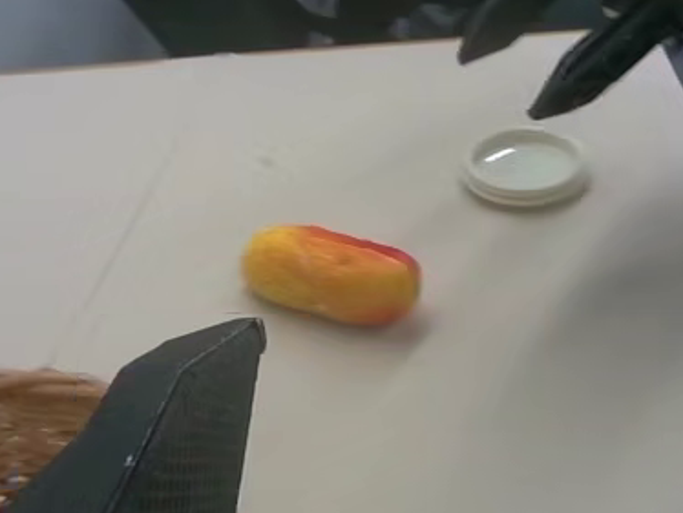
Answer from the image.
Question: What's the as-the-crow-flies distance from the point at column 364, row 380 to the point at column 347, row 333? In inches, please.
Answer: They're about 1.5 in apart.

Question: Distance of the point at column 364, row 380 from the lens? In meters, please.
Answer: The camera is 0.367 m from the point at column 364, row 380.

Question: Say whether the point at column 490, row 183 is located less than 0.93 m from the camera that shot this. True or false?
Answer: true

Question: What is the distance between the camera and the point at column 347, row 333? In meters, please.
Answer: That's 0.396 m.

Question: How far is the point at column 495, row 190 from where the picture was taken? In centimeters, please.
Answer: About 47.1 cm.

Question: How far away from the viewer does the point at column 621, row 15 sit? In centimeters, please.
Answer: It's 32.9 cm away.

